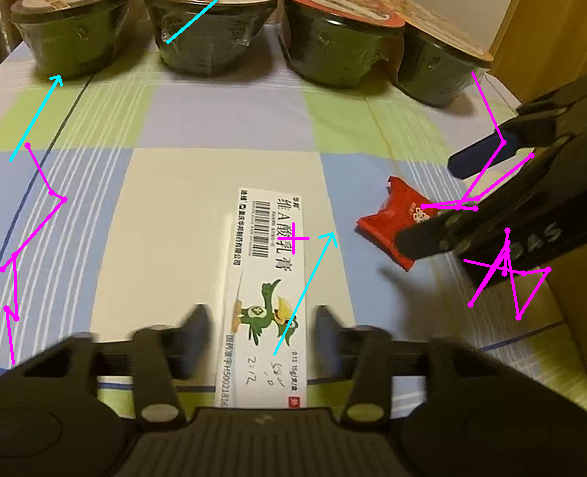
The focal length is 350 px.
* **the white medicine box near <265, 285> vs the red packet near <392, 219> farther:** the red packet
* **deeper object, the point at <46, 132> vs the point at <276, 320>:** the point at <46, 132>
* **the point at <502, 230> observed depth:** 10.1 cm
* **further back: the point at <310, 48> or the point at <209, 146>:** the point at <310, 48>
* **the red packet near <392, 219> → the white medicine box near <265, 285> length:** 9.5 cm
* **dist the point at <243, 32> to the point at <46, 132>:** 18.9 cm
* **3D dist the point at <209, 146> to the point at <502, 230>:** 20.9 cm
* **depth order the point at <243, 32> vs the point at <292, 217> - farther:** the point at <243, 32>
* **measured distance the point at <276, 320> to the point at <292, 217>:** 7.2 cm
